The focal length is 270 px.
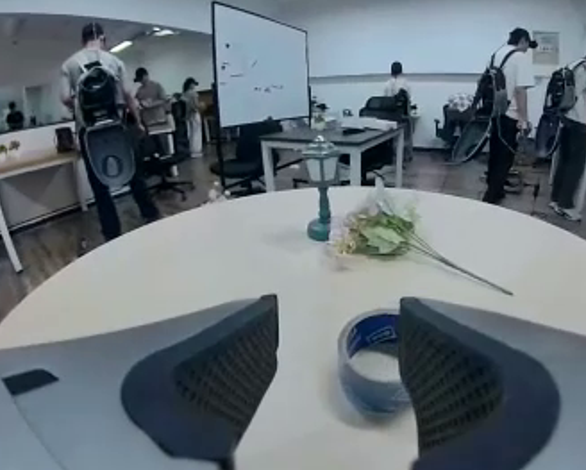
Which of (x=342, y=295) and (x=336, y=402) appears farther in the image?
(x=342, y=295)

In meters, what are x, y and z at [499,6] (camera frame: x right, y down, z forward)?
(3.353, -3.604, 2.580)

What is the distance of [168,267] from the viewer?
0.483 metres

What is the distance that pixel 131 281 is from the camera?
447 millimetres

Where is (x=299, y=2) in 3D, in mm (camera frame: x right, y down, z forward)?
(-28, -4521, 4093)

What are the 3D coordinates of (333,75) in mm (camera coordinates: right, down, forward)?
(708, -2981, 4466)

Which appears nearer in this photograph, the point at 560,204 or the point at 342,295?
the point at 342,295

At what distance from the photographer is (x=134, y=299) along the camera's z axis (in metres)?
0.404

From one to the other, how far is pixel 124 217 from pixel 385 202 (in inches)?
120.41

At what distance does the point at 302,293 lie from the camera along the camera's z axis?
1.305ft

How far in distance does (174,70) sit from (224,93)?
417.0cm

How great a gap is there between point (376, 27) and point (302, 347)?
17.275 feet

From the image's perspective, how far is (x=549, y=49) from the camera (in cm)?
250.0

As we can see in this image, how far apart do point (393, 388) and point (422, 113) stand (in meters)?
4.885

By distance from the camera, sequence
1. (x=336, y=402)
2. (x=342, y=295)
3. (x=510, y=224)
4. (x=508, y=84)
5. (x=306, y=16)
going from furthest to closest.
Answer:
(x=306, y=16) → (x=508, y=84) → (x=510, y=224) → (x=342, y=295) → (x=336, y=402)

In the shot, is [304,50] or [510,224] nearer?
[510,224]

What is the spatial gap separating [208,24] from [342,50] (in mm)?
2453

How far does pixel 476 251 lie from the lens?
0.421m

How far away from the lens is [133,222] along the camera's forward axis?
104.25 inches

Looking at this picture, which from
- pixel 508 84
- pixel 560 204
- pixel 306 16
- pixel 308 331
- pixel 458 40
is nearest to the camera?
pixel 308 331

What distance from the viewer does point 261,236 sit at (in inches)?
22.22

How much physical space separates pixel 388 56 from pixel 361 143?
3.625 meters

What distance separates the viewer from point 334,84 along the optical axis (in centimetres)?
451.4
